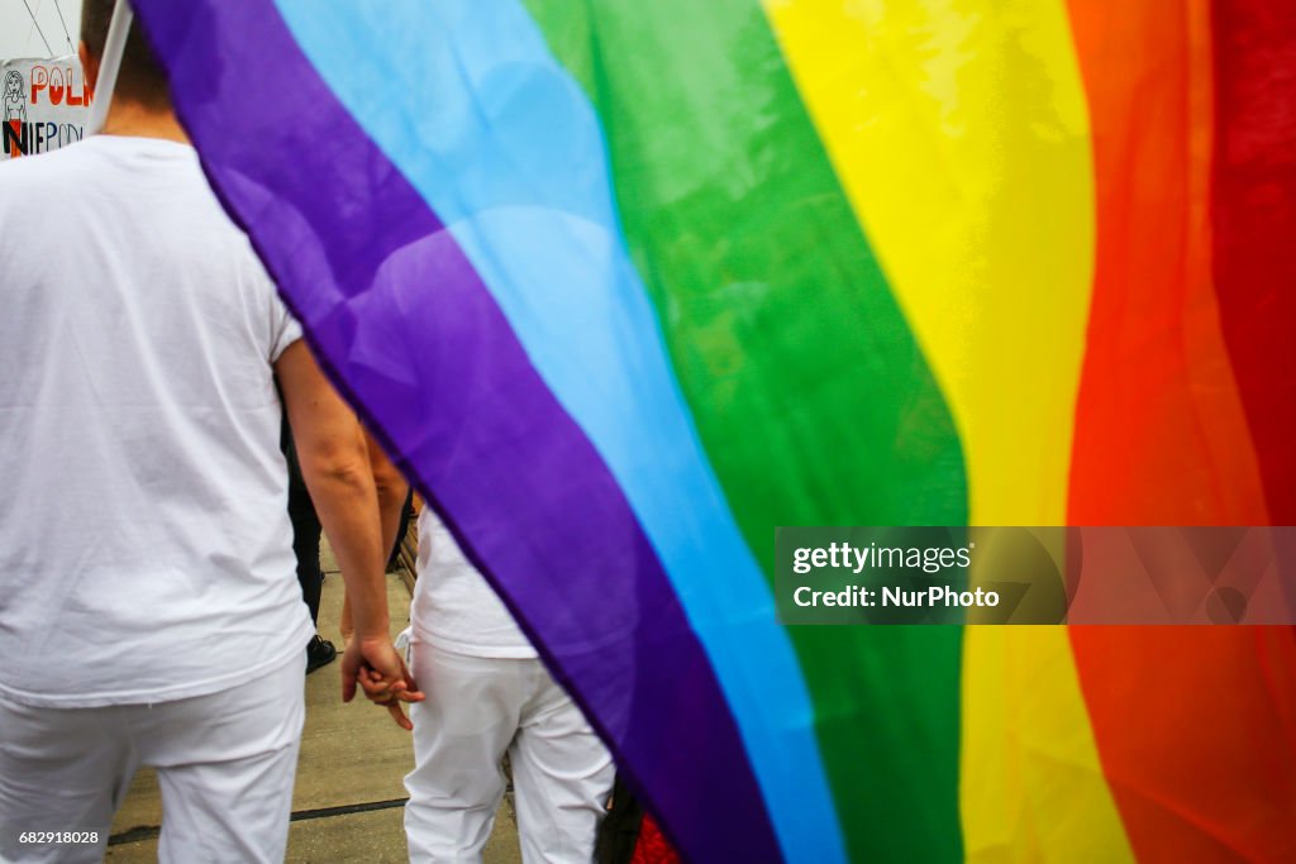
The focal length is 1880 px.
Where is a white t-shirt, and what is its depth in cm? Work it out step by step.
Pixel: (460, 600)
Endpoints: (419, 515), (496, 657)
Apparent span = √((496 - 419)² + (657 - 515)²) = 162 px
True span ≈ 22.0 cm
Depth = focal length · true span / apparent span = 1880 · 22.0 / 162 = 255.3 cm
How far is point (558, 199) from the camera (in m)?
1.647
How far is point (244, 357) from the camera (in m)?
2.167
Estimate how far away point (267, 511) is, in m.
2.215
